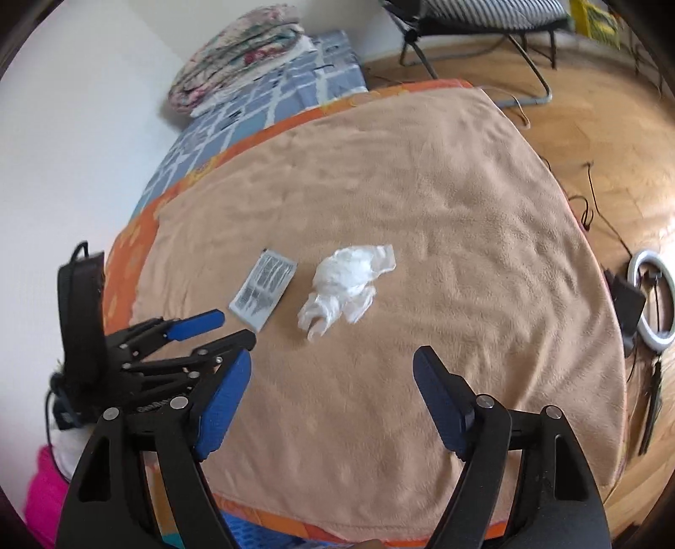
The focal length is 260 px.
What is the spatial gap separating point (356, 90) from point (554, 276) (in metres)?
0.505

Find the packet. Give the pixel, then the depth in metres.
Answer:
(264, 292), 0.262 metres

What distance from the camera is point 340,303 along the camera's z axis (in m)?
0.204

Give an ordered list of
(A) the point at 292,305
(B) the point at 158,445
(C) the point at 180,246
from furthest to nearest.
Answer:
(C) the point at 180,246 → (A) the point at 292,305 → (B) the point at 158,445

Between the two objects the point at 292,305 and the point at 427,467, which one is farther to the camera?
the point at 292,305

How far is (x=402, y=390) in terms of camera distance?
0.175 meters

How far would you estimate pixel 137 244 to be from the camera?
54.5cm

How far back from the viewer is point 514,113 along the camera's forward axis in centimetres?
62.0

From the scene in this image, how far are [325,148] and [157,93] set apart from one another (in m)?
1.396

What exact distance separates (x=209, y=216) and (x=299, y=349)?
274 millimetres

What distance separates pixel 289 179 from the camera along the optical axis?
32.7cm

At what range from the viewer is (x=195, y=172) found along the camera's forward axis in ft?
1.769

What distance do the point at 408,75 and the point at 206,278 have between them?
4.303 feet

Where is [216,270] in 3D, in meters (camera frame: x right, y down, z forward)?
(-0.149, -0.014, 0.311)

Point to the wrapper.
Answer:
(346, 287)

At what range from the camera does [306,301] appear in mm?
217

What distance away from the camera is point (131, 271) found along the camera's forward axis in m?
0.496

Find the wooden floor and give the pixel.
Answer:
(591, 106)

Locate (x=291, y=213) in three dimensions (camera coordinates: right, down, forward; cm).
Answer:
(-4.8, -7.9, 29.5)

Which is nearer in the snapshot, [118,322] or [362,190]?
[362,190]
